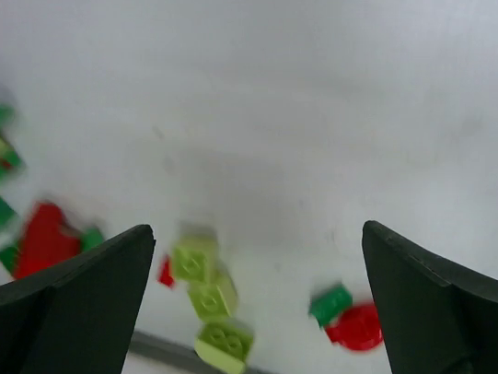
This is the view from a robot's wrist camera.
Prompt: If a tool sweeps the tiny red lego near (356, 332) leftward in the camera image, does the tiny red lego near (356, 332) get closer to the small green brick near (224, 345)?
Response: Yes

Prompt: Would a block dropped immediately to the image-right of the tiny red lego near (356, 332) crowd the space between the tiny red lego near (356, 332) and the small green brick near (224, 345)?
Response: No

